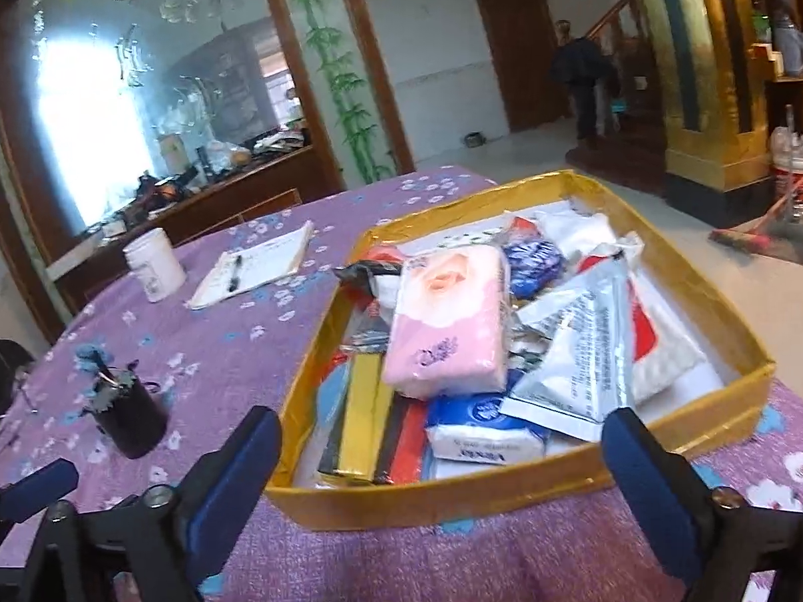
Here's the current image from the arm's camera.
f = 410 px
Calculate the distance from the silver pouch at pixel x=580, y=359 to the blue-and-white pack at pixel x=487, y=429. From the silver pouch at pixel x=580, y=359 to the blue-and-white pack at pixel x=487, y=429 it is 5 centimeters.
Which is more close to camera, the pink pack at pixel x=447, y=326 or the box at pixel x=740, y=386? In the depth comparison of the pink pack at pixel x=447, y=326 and the box at pixel x=740, y=386, the closer one is the box.
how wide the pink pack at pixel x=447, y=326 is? From the image, the width of the pink pack at pixel x=447, y=326 is estimated at 6 centimeters.
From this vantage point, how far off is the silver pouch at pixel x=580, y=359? Measured from the camera, the silver pouch at pixel x=580, y=359 is 17 centimeters away.
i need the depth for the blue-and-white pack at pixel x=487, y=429 The depth of the blue-and-white pack at pixel x=487, y=429 is 17 centimeters.
